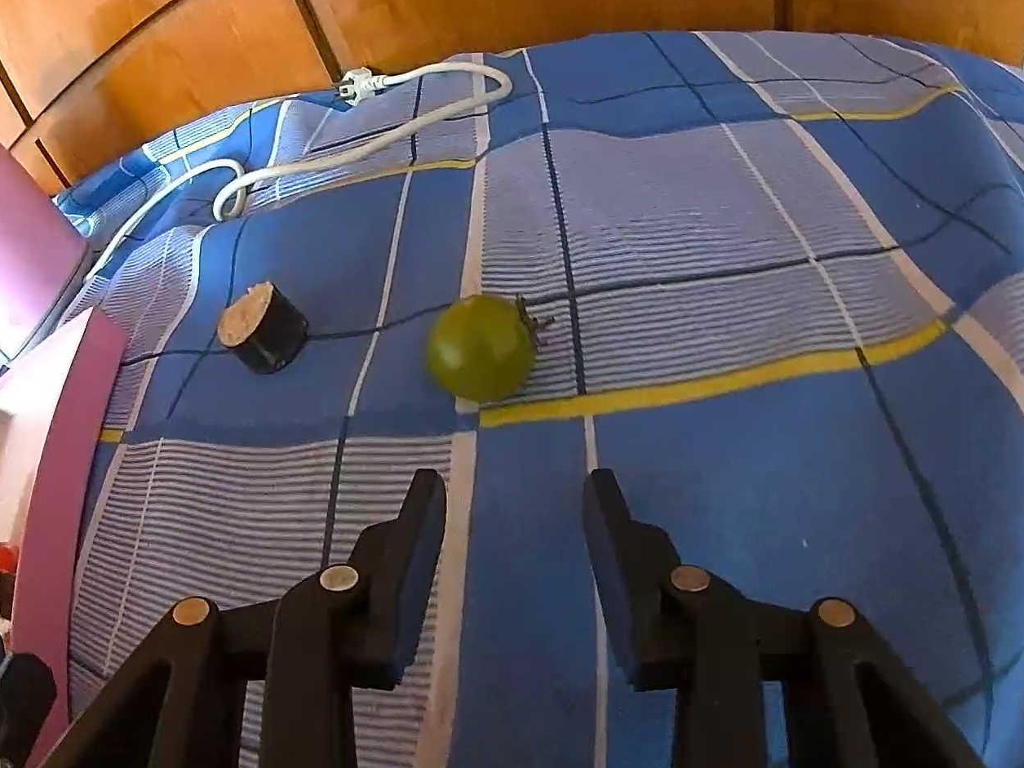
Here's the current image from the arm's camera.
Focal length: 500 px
With the camera turning rightward, would whatever is at the centre of the current view leave the shot later or earlier than the dark cut roll?
Later
In a mirror-image copy of this photo, is the dark cut roll to the right or left of the small green fruit at pixel [480, 348]?
Right
